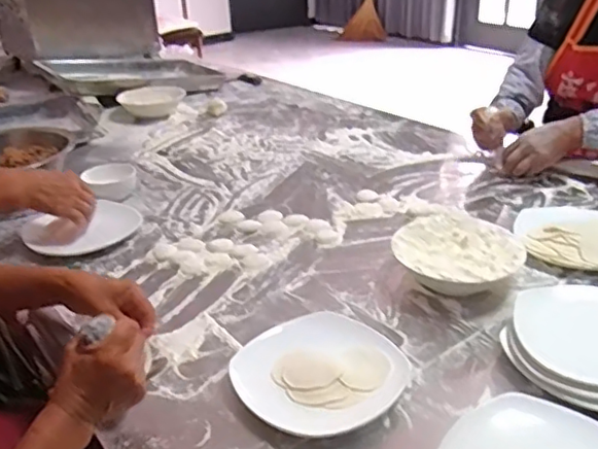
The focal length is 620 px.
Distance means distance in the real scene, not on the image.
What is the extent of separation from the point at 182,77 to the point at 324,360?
1.279 meters

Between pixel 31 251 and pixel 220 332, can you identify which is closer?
pixel 220 332

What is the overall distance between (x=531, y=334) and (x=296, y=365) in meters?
0.267

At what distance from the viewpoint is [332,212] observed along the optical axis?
105.1 cm

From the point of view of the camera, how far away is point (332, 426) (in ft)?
2.053

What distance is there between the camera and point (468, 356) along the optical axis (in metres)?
0.718

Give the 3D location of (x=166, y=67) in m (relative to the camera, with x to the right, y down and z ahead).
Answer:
(-0.398, -0.470, 1.882)

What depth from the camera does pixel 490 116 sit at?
1137 millimetres

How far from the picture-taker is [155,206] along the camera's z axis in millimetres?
1110

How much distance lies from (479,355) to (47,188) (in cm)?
64.6

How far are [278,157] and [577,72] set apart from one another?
60.6 cm

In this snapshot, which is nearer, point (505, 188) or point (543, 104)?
point (505, 188)

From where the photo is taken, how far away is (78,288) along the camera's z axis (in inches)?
28.38

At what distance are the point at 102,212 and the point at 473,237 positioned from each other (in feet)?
1.958

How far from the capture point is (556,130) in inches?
42.84

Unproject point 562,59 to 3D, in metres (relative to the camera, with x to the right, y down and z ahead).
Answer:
(0.527, -0.330, 1.258)

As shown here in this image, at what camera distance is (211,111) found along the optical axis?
1573 mm

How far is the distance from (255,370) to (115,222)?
17.65 inches

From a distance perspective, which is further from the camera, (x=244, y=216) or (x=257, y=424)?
(x=244, y=216)

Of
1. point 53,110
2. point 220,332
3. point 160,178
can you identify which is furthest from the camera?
point 53,110

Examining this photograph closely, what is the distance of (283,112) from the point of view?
1532 mm

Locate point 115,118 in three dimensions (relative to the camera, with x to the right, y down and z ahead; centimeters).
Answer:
(-46.0, -26.4, 157.3)

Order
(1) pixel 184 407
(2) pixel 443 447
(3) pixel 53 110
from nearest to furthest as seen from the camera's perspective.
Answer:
(2) pixel 443 447 < (1) pixel 184 407 < (3) pixel 53 110
